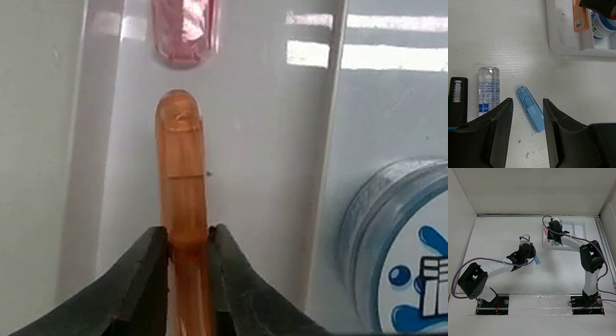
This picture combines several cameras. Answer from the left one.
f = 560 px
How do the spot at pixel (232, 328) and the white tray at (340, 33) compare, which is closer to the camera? The spot at pixel (232, 328).
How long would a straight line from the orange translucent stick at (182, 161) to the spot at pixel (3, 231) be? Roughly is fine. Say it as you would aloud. Ten centimetres.
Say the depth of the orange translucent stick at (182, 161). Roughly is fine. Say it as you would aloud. Sixteen centimetres.
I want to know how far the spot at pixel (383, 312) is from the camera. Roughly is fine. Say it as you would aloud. Thirteen centimetres.
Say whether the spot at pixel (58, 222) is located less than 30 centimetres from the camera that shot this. Yep.
